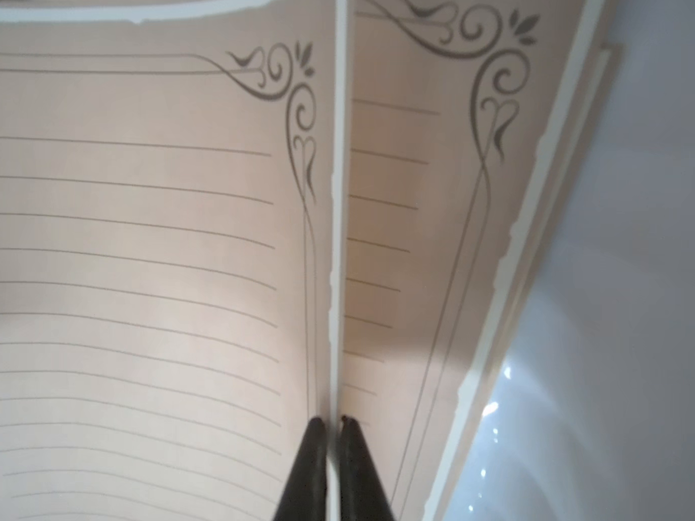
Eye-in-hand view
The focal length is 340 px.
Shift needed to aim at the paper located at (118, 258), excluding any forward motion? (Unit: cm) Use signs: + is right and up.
(-7.1, 3.2)

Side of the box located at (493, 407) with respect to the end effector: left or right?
right

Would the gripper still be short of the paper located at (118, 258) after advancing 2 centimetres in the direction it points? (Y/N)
Y

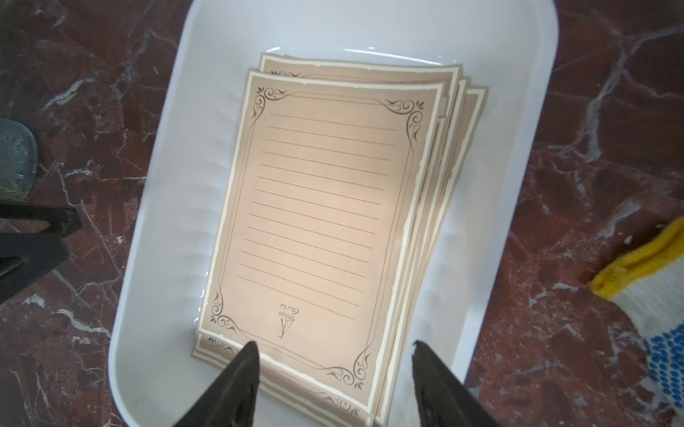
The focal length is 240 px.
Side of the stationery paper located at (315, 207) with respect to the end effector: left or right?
left

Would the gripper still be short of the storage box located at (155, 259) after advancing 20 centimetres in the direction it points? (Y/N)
N

